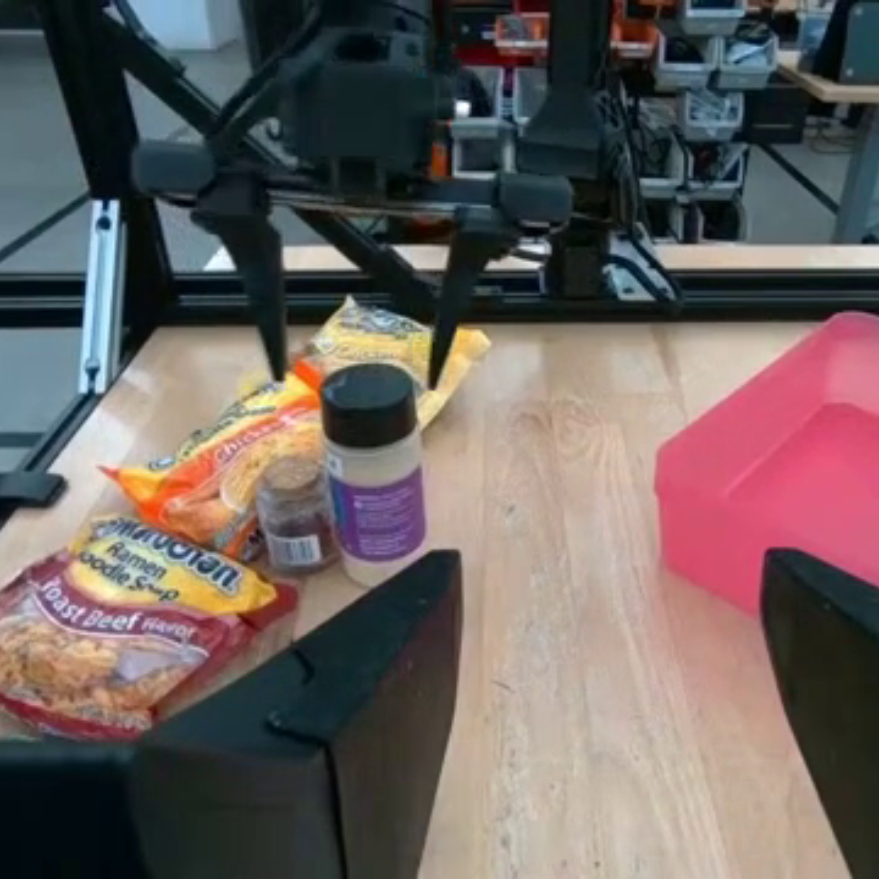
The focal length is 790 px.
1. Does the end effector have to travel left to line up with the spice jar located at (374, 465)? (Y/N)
Y
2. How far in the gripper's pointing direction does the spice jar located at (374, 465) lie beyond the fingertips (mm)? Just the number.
245
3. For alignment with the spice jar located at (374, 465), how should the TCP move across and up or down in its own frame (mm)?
86 left and 84 down
